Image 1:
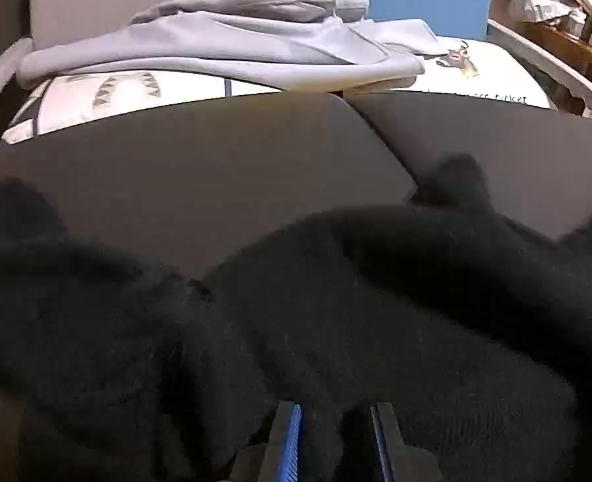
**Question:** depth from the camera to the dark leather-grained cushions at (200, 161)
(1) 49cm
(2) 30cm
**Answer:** (2)

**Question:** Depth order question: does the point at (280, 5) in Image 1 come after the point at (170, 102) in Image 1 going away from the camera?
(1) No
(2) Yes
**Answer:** (2)

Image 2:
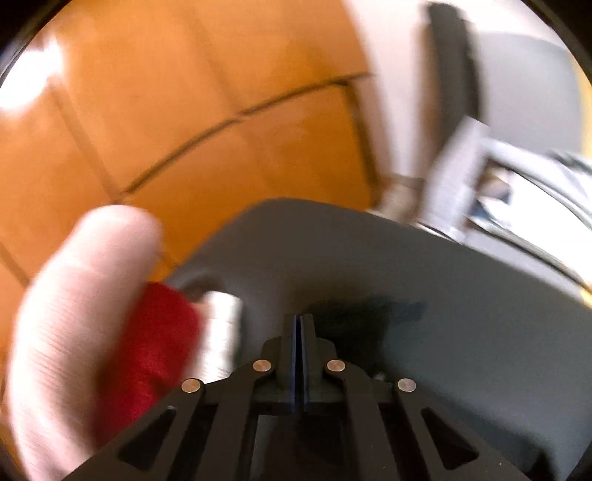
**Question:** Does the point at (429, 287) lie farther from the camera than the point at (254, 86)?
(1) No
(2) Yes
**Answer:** (1)

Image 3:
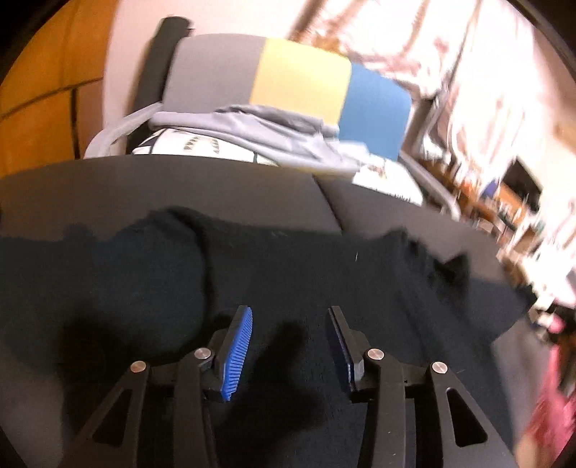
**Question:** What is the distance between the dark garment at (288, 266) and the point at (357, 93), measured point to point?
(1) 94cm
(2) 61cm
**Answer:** (1)

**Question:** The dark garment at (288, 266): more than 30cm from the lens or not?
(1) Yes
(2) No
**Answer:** (2)

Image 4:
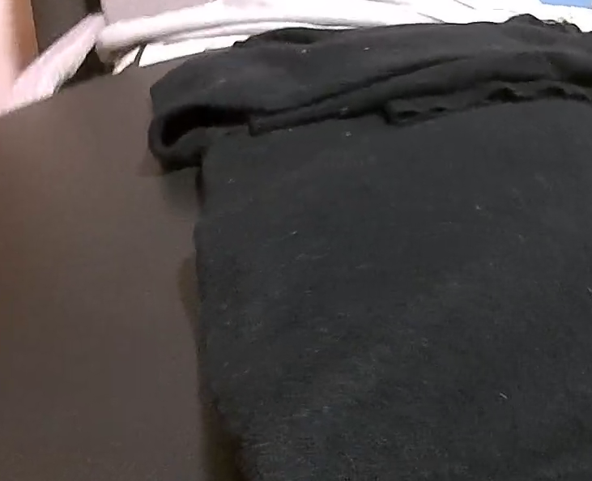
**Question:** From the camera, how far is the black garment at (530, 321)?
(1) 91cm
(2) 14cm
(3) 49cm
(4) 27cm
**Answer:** (2)

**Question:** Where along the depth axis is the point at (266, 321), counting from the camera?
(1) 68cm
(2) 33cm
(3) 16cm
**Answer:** (3)

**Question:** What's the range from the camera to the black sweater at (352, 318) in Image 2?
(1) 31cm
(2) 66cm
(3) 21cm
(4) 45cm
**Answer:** (3)

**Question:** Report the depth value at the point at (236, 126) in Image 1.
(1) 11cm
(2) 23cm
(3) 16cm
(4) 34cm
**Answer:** (4)

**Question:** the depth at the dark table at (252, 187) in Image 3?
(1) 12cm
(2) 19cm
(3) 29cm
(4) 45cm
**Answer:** (3)

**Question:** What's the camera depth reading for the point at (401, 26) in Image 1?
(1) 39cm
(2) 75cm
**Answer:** (2)

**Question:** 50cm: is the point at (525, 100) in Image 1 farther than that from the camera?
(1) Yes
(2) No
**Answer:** (1)

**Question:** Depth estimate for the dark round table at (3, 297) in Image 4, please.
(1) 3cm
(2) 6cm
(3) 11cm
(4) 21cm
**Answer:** (4)

